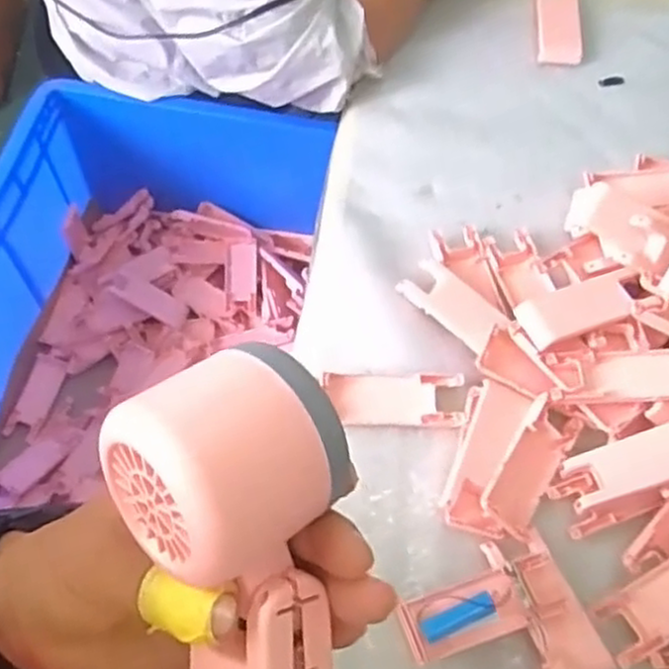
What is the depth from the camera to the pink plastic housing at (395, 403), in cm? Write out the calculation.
Edge pixels: (325, 391), (467, 392)
Real size parallel to the image plane ≈ 10.6 cm
Apparent size = √((467 − 325)² + (392 − 391)²) = 142 px
Focal length ≈ 730 px
Depth = focal length × real size ÷ apparent size = 730 × 10.6 ÷ 142 = 54.5 cm
